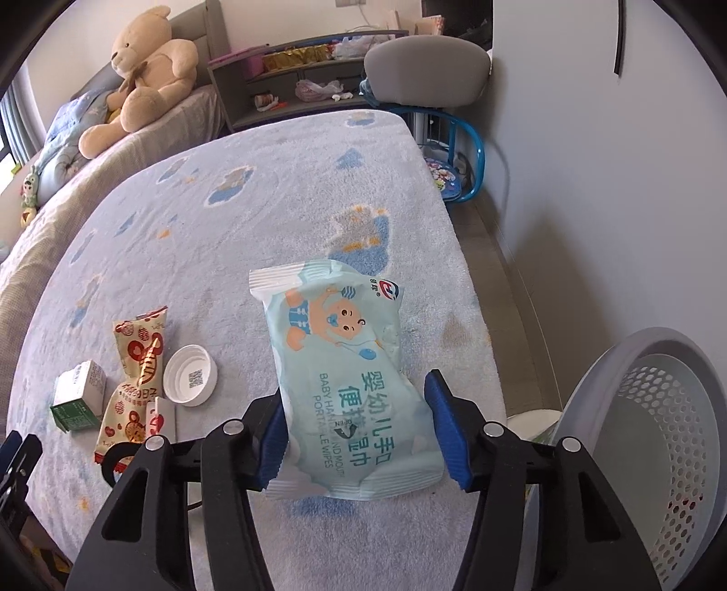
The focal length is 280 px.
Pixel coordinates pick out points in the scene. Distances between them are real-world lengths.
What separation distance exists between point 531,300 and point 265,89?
1456mm

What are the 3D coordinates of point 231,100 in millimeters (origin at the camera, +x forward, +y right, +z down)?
(873, -579, -892)

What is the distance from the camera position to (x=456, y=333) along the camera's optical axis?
0.507ft

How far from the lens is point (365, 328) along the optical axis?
0.117m

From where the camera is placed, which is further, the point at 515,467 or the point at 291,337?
the point at 291,337

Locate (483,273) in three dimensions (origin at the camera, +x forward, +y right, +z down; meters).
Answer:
(0.740, 0.338, -0.088)

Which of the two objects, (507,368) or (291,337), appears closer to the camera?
(291,337)

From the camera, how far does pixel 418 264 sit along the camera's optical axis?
7.34 inches

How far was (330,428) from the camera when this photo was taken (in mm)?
92

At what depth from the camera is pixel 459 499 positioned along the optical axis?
0.340ft

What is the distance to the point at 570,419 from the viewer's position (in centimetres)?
10.0

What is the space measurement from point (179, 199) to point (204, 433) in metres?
0.309

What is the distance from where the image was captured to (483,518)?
4.3 cm

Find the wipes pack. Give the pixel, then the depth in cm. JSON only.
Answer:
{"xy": [345, 363], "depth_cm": 10.5}

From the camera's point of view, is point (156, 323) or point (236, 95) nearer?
point (156, 323)

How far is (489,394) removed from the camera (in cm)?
13.2

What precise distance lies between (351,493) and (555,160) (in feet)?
2.035

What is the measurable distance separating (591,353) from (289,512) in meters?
0.523
